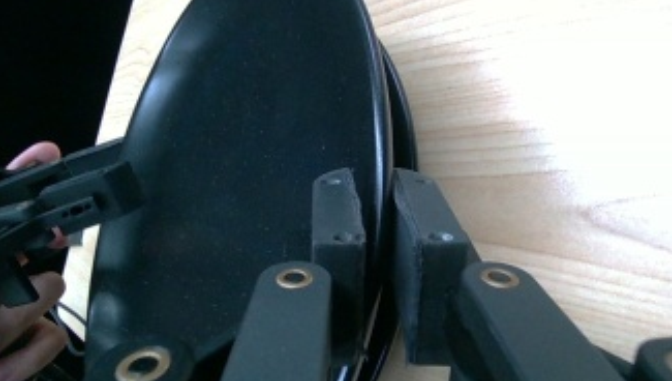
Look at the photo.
How far is the spot at column 216, row 19 from the spot at column 32, row 361 in mm? Reply in plain English.
I get 191 mm.
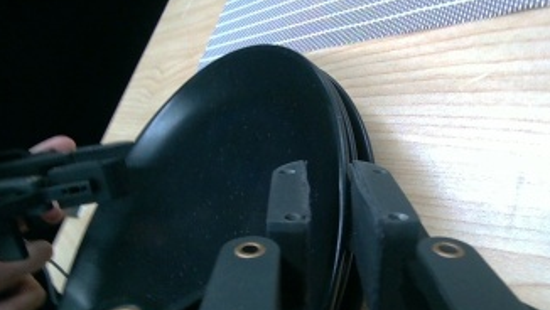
How far is the spot at column 297, row 150 from the spot at column 140, row 261 in mm? Reply in plain English.
I get 135 mm.
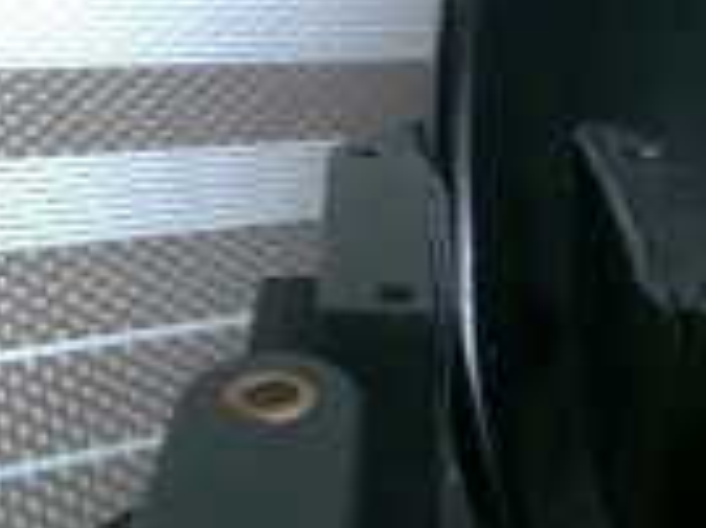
How far is the spot at column 117, row 227 from the spot at column 525, row 128 in mm? Reply in plain English.
I get 52 mm.
